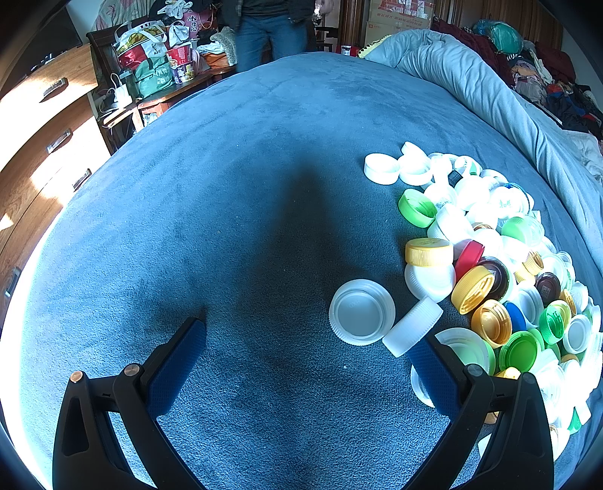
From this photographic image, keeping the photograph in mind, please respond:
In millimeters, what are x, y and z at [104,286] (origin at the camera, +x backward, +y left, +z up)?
(-108, 128, -21)

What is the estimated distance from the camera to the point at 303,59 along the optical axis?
0.558m

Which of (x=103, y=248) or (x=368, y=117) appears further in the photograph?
(x=368, y=117)

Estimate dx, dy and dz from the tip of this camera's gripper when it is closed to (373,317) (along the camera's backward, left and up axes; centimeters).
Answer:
(2.0, -3.7, 0.2)

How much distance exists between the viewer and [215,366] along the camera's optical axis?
0.308 ft

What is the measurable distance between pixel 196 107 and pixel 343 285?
0.332m

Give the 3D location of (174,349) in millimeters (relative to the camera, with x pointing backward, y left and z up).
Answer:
(-77, 51, -39)

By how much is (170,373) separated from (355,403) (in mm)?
80

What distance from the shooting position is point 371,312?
11.2cm

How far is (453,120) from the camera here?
1.138 feet

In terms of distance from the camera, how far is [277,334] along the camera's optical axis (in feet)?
0.344

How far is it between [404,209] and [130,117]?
117.9 centimetres

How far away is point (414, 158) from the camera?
0.581 ft

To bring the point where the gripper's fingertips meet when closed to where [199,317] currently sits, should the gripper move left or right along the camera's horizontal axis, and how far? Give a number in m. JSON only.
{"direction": "left", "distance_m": 0.052}

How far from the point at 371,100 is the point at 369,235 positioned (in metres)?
0.316

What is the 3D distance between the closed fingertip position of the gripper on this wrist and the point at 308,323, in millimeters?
22

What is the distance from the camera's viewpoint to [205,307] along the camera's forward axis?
11.0 cm

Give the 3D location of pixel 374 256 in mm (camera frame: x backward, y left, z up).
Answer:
(-134, -43, -1)

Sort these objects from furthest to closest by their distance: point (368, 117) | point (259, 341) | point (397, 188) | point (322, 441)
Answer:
point (368, 117) → point (397, 188) → point (259, 341) → point (322, 441)

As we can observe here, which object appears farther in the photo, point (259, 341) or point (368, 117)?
point (368, 117)

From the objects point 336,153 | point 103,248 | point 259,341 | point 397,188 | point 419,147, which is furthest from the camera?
point 419,147

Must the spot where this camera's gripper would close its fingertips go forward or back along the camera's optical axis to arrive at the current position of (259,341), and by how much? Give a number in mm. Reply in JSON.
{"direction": "back", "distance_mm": 28}

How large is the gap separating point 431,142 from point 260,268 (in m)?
0.283

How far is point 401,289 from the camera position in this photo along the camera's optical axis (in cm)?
12.1

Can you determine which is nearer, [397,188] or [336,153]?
[397,188]

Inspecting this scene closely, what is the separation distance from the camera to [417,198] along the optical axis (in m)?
0.150

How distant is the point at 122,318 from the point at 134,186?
13.0cm
